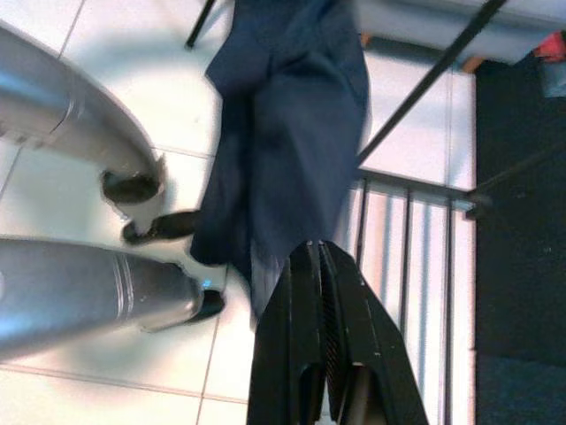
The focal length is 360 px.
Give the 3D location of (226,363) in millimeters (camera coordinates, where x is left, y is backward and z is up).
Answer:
(114, -742, -321)

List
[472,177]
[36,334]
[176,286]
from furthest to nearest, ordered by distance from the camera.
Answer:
[472,177] → [176,286] → [36,334]

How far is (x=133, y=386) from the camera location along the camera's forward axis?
27.96 inches

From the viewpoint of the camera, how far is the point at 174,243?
0.80 metres

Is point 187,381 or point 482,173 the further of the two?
point 482,173

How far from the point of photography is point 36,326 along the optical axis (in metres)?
0.27

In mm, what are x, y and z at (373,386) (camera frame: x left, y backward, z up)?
(-16, -64, -32)

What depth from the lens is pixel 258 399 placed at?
0.199ft

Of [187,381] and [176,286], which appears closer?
[176,286]

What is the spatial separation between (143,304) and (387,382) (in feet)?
1.21

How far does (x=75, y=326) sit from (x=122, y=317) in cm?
5.4

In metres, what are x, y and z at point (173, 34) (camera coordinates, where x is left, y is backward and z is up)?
(0.286, -0.946, 0.461)

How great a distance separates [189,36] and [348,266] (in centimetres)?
96.7

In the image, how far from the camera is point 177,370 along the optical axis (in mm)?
724

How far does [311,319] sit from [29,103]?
35.0cm

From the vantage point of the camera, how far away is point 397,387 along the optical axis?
6.4 centimetres

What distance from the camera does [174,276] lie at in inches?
18.39

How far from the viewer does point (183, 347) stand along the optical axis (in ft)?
2.44

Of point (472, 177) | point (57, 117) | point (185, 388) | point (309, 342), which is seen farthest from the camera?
point (472, 177)

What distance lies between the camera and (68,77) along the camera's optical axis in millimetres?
347

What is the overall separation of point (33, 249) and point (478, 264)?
0.87 m

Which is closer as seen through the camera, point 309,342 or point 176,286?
point 309,342

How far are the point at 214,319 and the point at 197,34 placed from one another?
689mm
